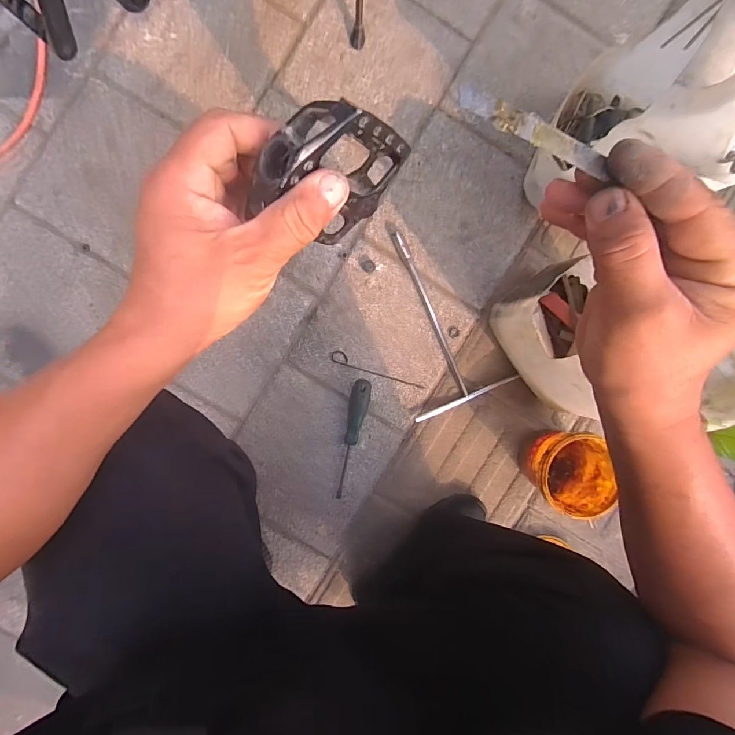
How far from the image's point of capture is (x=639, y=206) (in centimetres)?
20.4

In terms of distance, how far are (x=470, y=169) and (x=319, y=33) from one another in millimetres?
334

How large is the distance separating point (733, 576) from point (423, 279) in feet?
1.767

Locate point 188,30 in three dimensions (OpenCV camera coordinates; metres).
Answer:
(-0.288, -0.543, 0.667)

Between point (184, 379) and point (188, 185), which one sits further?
point (184, 379)

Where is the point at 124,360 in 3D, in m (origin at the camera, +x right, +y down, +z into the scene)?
(-0.136, -0.004, 0.229)

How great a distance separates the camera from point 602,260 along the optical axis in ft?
0.678

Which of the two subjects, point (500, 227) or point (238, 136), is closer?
point (238, 136)

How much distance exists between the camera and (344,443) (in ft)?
2.299

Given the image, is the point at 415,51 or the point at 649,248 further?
the point at 415,51

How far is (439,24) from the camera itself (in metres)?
0.691

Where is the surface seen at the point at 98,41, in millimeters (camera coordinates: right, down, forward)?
(-430, -521, 662)

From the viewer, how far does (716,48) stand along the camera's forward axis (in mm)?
409

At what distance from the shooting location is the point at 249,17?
0.671 m

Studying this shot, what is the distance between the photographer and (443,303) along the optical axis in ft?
2.310

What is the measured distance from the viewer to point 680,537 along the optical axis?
0.265m

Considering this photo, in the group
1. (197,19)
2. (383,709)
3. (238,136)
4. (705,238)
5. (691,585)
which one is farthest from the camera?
(197,19)

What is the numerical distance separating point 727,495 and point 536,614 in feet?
0.605

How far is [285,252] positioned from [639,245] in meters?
0.179

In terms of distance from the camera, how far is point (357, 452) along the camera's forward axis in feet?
2.329

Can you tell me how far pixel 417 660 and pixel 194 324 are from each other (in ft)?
1.204

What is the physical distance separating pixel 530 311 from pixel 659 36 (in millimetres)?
399

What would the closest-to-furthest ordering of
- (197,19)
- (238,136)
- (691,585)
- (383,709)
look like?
(238,136), (691,585), (383,709), (197,19)
